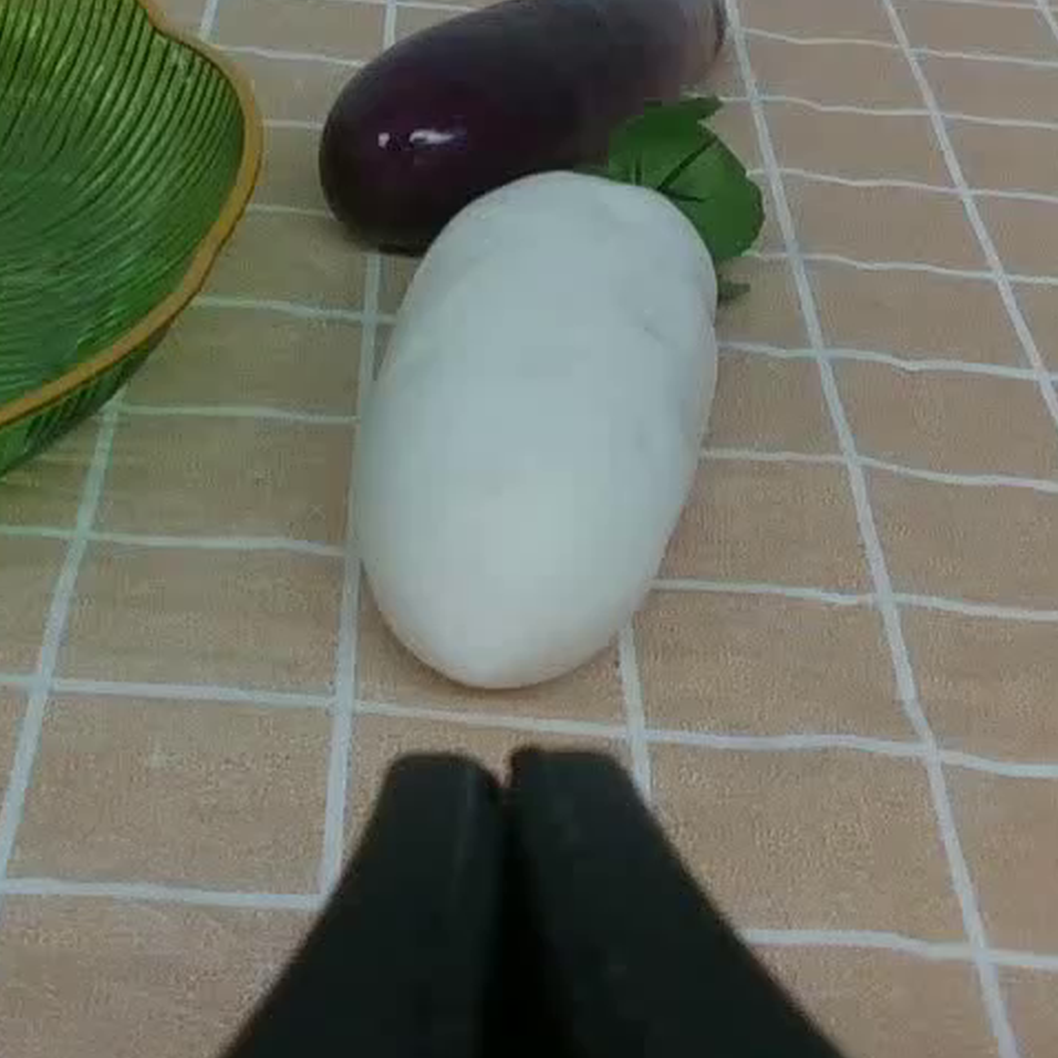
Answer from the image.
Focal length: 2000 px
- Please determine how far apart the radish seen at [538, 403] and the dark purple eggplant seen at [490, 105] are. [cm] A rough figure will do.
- Around 13 cm.
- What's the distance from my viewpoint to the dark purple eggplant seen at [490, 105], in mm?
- Around 432 mm.
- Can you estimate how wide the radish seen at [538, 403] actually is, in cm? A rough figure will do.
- Around 6 cm.
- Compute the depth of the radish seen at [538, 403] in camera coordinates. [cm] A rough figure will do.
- Around 32 cm.
